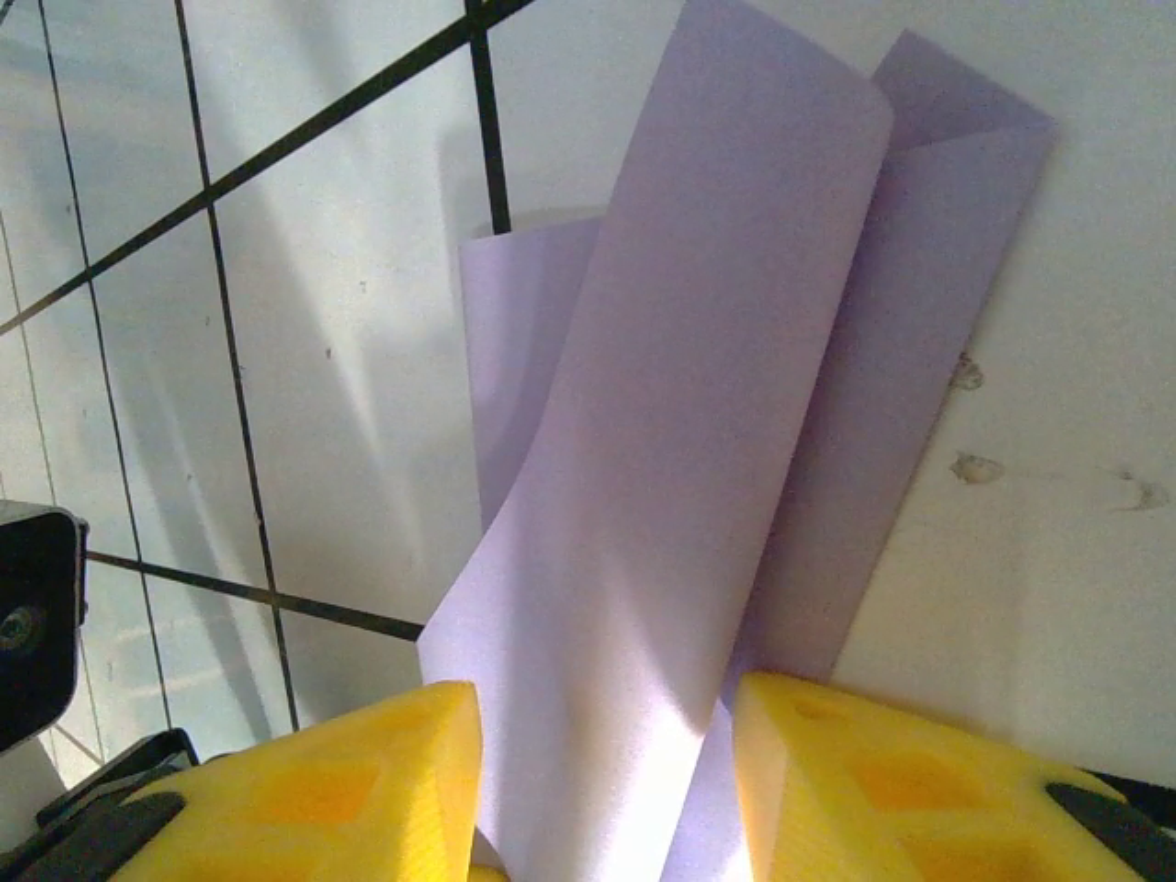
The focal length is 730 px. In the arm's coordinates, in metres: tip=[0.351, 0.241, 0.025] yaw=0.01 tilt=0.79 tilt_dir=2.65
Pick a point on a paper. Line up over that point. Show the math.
Paper: pixel (594, 610)
Spot straight below the gripper: (628, 702)
Error right in the image ≈ -0.005 m
Error up in the image ≈ 0.012 m
Image right, in the arm's axes = (cos(yaw), sin(yaw)) = (cos(0.01), sin(0.01)) = (1.000, 0.010)
Image up, in the arm's axes = (-sin(yaw), cos(yaw)) = (-0.010, 1.000)
Move = error right × image right + error up × image up = -0.005 × (1.000, 0.010) + 0.012 × (-0.010, 1.000) = (-0.005, 0.012) m
Target = tip + move = (0.351, 0.241) + (-0.005, 0.012) = (0.346, 0.253) m
Length of the move = √((-0.005)² + 0.012²) = 0.013 m
Already lined up (within 0.02 m)? 0.013 < 0.02, so yes
